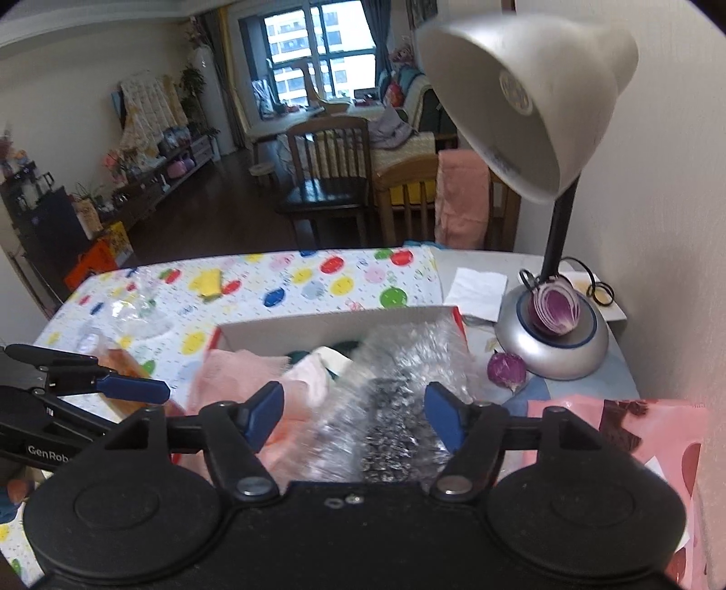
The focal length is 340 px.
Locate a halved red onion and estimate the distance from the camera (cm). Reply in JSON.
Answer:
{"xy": [556, 307], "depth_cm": 36.4}

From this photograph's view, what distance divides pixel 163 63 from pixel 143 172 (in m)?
1.64

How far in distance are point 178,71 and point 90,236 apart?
2.69 m

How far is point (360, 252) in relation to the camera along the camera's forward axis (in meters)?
0.62

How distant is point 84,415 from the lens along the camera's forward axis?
4.63 inches

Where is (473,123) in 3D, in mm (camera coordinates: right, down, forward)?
(95, -151, 234)

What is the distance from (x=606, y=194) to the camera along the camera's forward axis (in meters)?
0.44

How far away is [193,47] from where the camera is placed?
124.25 inches

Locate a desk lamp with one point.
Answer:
(527, 100)

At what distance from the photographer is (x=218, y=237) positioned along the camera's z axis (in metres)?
2.35

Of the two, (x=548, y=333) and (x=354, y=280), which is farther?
(x=354, y=280)

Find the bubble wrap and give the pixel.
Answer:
(399, 395)

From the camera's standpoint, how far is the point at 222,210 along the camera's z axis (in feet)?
8.93

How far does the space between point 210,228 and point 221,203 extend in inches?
19.76

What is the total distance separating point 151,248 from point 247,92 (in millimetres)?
2919

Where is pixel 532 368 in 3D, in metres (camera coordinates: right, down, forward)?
(0.221, 0.074, 0.379)

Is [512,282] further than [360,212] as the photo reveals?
No

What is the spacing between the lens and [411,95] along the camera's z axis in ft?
6.14

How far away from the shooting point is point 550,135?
129 millimetres

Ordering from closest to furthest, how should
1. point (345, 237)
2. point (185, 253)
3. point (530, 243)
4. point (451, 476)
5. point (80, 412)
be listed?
point (451, 476), point (80, 412), point (530, 243), point (345, 237), point (185, 253)
